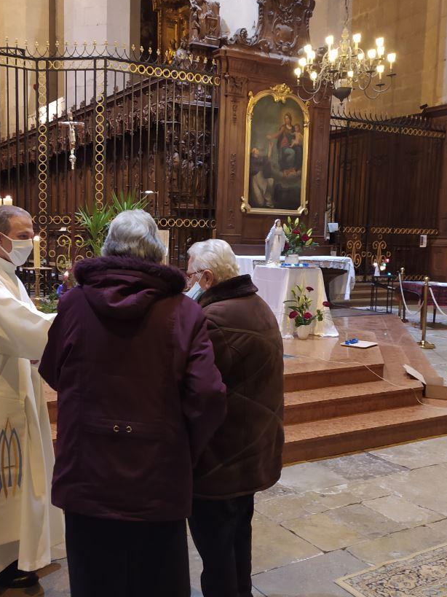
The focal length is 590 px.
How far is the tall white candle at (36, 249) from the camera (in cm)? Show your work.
Edges: (36, 235), (37, 268)
Physical span ≈ 30.9 cm
Apparent span = √((37 − 36)² + (268 − 235)²) = 33 px
Depth = focal length × physical span / apparent span = 590 × 30.9 / 33 = 552.5 cm
